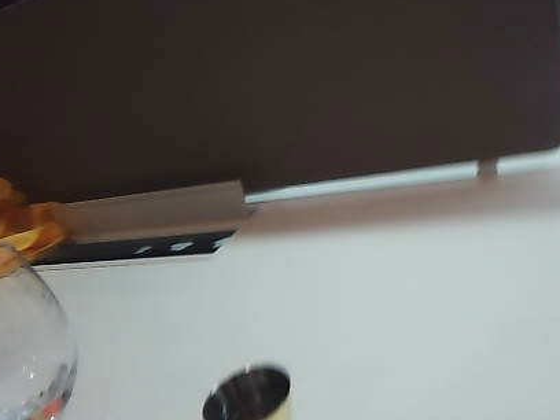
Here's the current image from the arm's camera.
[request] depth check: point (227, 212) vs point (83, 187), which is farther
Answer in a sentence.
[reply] Point (83, 187) is further away.
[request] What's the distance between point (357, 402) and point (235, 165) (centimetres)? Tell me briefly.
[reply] Around 48 centimeters, point to point.
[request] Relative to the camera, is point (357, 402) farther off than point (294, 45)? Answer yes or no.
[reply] No
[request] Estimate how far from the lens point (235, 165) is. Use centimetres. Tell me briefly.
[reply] Approximately 87 centimeters.
